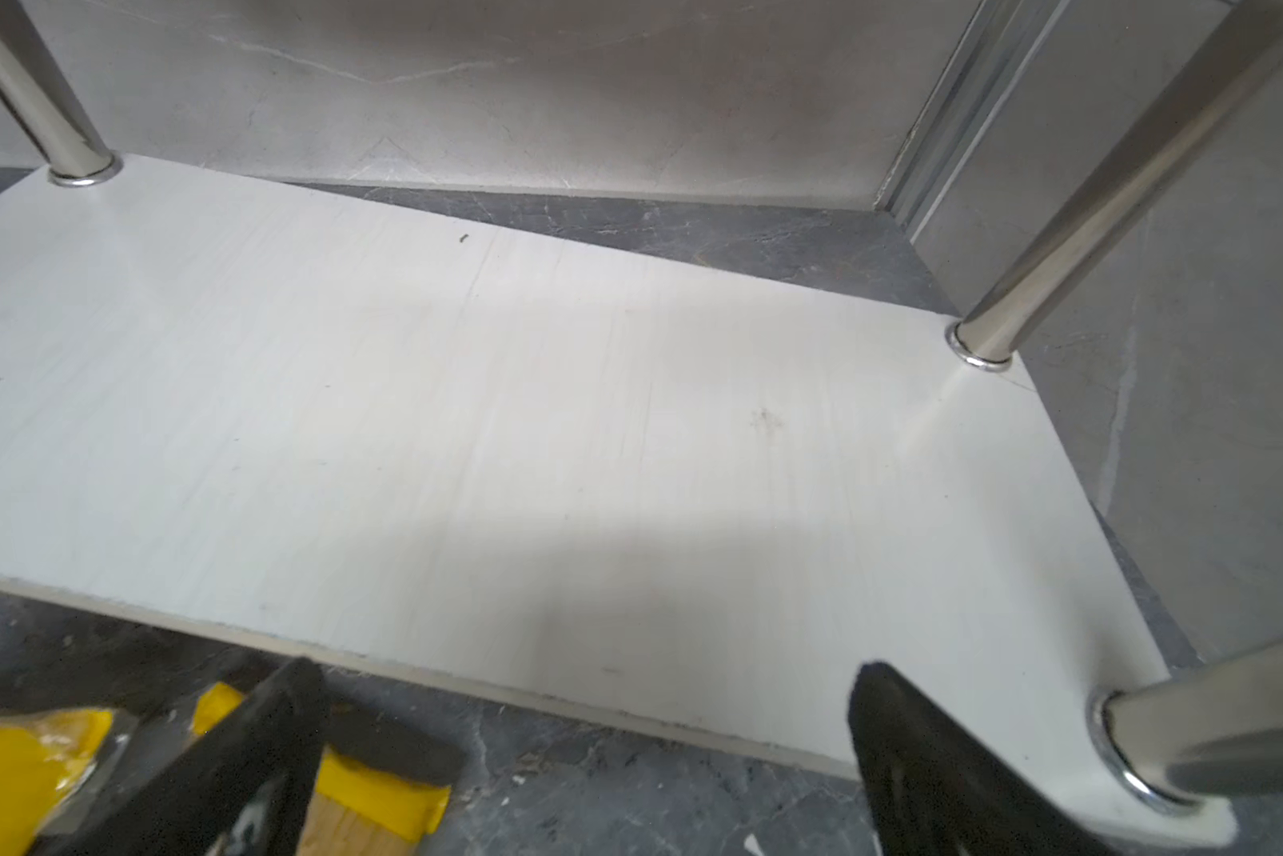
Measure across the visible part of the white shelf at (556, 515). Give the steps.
Actual span ≈ 19.4 cm
Edges: (516, 702), (615, 251)
Span in pixels = sqrt((615 - 516)^2 + (702 - 251)^2) = 462 px
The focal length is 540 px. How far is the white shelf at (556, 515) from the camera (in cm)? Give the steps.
Distance = focal length * actual span / span in pixels = 540 * 19.4 / 462 = 22.7 cm
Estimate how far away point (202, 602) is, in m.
0.160
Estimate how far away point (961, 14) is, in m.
0.391
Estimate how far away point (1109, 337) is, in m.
0.337
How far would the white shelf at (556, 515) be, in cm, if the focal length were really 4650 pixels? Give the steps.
Distance = focal length * actual span / span in pixels = 4650 * 19.4 / 462 = 195.3 cm
